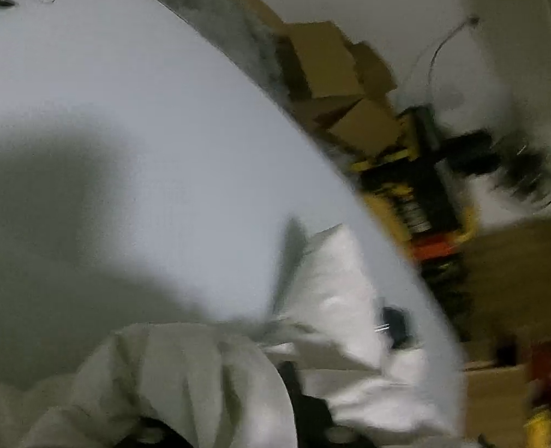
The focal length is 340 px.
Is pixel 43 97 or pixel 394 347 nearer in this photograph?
pixel 43 97

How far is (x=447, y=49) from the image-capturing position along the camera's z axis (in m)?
1.233

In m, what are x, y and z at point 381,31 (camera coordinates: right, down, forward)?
(0.472, -0.865, 1.257)

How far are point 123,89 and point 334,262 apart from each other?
19.4 cm

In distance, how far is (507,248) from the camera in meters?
1.912

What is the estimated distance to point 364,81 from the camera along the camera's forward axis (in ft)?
4.016

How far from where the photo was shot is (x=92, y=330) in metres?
0.141

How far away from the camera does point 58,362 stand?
12.1 cm

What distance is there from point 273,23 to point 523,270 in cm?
203.1

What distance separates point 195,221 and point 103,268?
74 millimetres

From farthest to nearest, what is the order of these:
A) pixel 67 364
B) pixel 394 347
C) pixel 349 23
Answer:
pixel 349 23, pixel 394 347, pixel 67 364

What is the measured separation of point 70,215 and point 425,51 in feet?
5.209

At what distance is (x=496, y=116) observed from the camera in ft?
4.637

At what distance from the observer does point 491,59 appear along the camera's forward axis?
118.7cm

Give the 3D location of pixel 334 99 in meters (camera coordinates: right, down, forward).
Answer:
(0.190, -0.400, 1.008)

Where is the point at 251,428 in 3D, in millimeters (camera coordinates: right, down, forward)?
(-5, 45, 64)

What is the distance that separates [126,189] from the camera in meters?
0.180

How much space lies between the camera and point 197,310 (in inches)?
7.72

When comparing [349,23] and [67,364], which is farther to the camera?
[349,23]

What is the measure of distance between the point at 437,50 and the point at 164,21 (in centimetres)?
144.6

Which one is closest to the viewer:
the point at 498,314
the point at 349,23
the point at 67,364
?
the point at 67,364

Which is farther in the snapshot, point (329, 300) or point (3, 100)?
point (329, 300)

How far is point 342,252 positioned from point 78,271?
7.34 inches
